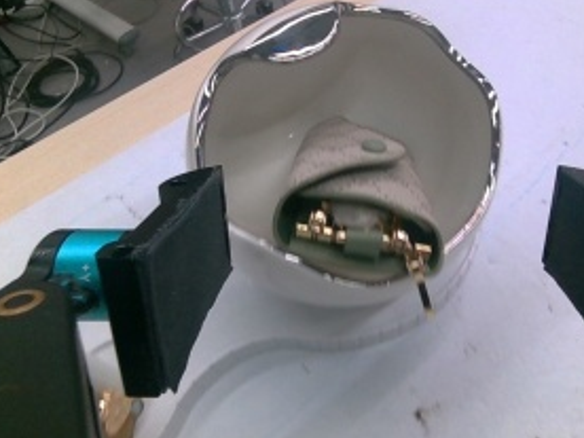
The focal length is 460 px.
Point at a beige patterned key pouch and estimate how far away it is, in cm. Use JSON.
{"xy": [354, 221], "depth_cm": 16.2}
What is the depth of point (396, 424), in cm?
20.5
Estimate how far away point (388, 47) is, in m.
0.216
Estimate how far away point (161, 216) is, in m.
0.080
